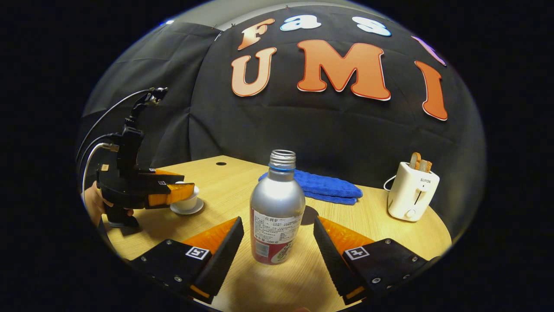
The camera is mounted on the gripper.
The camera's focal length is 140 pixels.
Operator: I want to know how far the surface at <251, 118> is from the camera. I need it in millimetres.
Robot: 631 mm.
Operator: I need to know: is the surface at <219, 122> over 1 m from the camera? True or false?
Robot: False.
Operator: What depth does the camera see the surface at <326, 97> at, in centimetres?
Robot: 45.3 cm.
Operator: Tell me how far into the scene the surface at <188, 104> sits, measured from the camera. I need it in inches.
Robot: 29.8 in.
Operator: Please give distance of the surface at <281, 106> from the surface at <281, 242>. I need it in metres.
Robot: 0.551 m.
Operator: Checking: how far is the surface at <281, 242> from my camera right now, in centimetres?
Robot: 13.9 cm.
